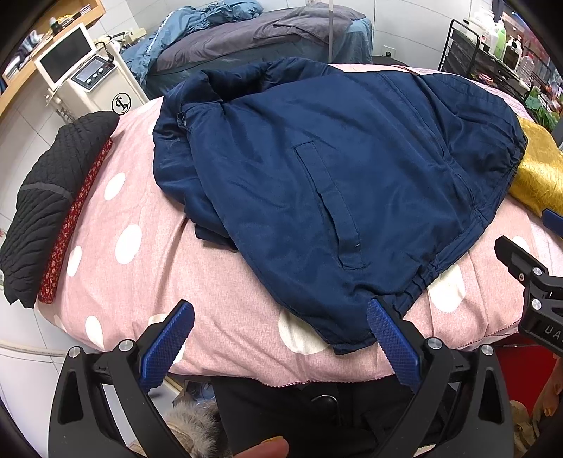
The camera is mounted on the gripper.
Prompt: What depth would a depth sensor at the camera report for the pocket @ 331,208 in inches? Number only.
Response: 6.9

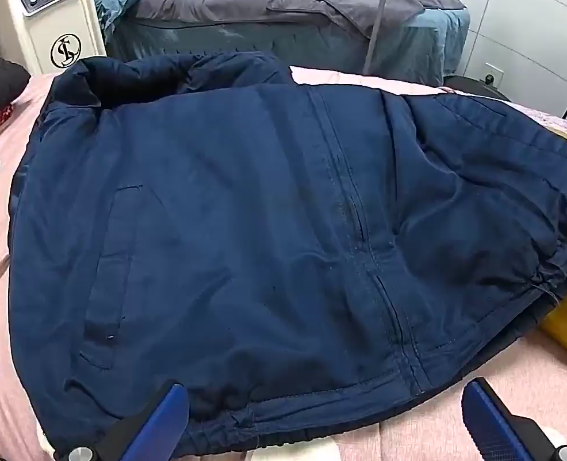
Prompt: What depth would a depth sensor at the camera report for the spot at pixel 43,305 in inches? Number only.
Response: 7.1

